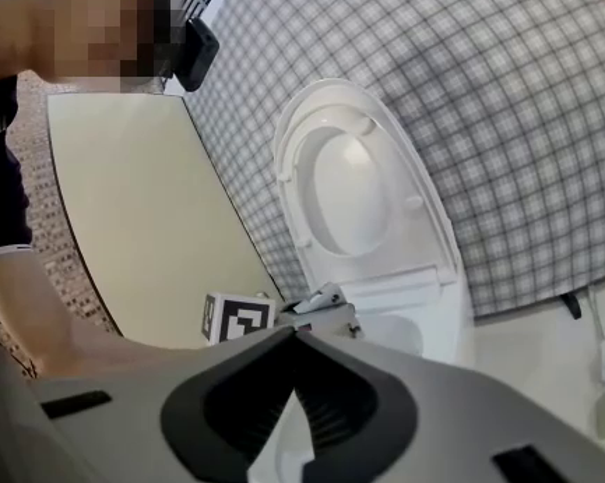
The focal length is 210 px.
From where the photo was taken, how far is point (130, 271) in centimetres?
77.5

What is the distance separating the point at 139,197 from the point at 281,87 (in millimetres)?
840

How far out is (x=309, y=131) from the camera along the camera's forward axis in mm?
473

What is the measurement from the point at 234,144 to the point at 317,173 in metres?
0.694

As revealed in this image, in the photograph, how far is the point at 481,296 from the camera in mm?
610

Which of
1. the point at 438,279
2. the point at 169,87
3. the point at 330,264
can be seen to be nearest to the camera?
the point at 438,279

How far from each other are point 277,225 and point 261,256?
1.059 feet

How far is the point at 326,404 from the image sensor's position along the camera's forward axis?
3.21 inches

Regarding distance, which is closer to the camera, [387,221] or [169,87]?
[387,221]

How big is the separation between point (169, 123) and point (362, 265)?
1.348 meters

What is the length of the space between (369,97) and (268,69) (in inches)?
21.67

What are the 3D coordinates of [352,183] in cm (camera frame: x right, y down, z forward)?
(12.6, -14.3, 50.7)

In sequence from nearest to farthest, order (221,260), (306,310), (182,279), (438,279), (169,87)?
(306,310)
(438,279)
(182,279)
(221,260)
(169,87)

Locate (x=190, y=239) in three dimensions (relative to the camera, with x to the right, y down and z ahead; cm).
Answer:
(-58.9, -0.7, 102.8)

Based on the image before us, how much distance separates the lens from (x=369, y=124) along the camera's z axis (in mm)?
381

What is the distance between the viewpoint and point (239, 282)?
1188 mm

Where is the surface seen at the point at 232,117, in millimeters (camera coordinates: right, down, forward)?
(-348, -625, 932)

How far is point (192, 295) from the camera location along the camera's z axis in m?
0.969

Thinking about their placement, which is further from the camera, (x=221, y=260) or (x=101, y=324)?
(x=101, y=324)

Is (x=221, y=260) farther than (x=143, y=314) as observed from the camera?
Yes

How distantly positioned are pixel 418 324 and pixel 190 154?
135.9 cm

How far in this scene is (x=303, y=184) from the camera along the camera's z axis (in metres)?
0.554

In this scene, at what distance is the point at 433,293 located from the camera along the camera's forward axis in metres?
0.375
